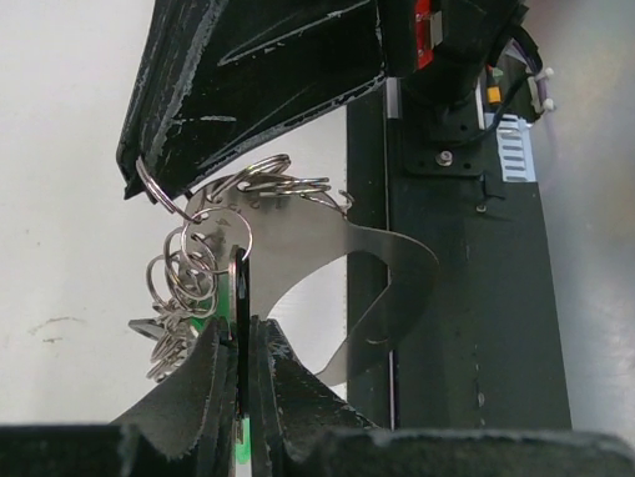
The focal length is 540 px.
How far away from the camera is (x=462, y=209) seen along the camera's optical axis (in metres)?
0.473

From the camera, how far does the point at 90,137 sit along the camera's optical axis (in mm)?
474

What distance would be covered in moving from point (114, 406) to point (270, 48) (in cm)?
32.7

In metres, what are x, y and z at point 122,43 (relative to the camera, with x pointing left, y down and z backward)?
(0.191, -0.191, -0.519)

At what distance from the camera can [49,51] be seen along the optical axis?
509 mm

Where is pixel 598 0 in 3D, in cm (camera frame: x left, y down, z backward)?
(-27.9, -23.8, -58.6)

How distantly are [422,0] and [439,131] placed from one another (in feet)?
1.125

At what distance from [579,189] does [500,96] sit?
0.345 ft

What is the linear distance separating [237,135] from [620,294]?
413mm

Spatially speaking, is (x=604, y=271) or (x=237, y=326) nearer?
(x=237, y=326)

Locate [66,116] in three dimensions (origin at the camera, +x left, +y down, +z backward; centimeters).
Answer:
(23.1, -11.2, -48.1)

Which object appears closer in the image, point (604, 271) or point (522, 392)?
point (522, 392)

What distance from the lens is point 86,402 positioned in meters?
0.383

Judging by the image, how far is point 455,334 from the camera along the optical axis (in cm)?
42.9

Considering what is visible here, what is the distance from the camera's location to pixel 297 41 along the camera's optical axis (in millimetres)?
151

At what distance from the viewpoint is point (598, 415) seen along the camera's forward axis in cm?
41.6

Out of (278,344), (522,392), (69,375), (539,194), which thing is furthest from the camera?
(539,194)

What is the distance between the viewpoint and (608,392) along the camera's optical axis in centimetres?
42.3

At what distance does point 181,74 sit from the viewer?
0.422 ft

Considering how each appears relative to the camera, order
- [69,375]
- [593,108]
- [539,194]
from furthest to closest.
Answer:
[593,108] → [539,194] → [69,375]

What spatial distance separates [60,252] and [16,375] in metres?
0.103

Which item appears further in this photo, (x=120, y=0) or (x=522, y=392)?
(x=120, y=0)

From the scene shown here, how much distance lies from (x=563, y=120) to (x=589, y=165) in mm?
49
